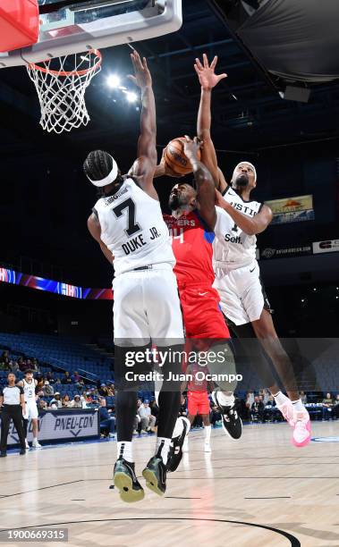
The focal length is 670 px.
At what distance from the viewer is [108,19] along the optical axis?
4914 millimetres

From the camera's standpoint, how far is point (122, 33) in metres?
4.79

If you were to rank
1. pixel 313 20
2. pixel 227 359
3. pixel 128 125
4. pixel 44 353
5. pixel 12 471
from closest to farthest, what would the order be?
1. pixel 227 359
2. pixel 313 20
3. pixel 12 471
4. pixel 128 125
5. pixel 44 353

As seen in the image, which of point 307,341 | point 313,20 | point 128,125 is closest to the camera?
point 313,20

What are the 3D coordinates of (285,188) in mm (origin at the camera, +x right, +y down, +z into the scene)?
(4444, -3264, 25500)

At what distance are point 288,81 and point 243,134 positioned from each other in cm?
1680

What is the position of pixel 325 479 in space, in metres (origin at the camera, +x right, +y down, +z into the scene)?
(2.10, 2.78, 9.00)

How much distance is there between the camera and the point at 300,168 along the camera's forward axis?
2534 centimetres

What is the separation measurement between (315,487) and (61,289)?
20.5 metres

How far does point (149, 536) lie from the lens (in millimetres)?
5879

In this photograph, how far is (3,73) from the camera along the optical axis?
57.8ft

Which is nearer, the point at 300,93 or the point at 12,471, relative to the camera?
the point at 300,93

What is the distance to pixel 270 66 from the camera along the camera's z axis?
646cm

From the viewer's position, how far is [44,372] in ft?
73.1

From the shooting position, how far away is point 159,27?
15.3ft

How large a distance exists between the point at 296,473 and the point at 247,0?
22.2 ft

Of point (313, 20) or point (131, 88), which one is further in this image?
point (131, 88)

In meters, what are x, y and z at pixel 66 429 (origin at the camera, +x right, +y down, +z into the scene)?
(-2.58, 3.92, 16.75)

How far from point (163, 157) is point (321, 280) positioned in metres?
22.8

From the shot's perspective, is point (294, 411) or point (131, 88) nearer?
point (294, 411)

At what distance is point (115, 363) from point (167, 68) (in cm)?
1509

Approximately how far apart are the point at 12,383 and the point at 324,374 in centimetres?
1426

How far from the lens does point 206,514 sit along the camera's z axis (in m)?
6.81
